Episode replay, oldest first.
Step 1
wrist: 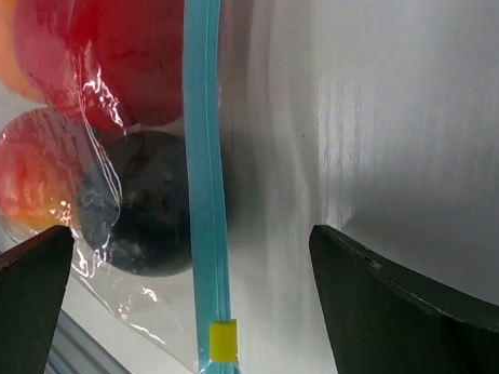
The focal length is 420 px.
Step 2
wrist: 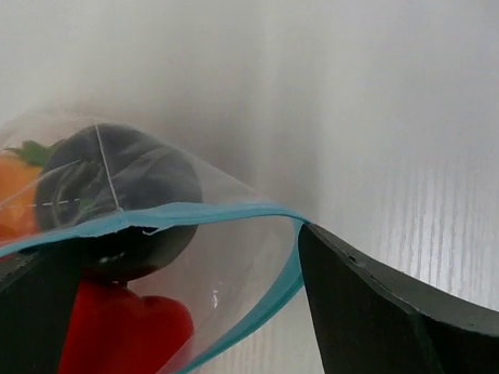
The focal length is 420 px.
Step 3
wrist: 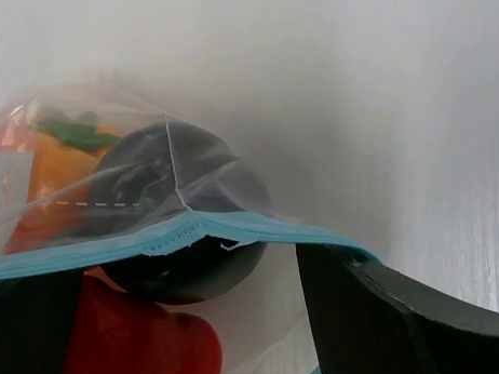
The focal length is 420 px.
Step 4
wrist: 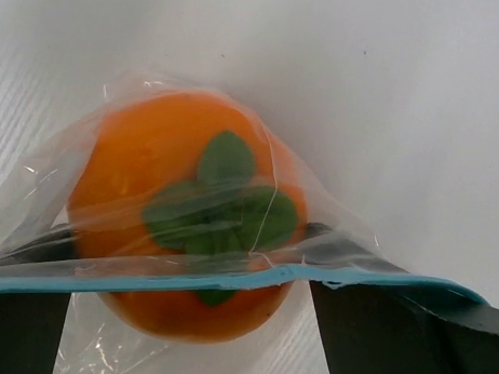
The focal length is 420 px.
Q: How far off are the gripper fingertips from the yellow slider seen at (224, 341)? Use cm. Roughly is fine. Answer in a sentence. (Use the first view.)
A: It measures 4 centimetres.
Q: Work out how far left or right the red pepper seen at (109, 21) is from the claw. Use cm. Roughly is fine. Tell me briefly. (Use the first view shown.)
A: Around 3 centimetres to the left.
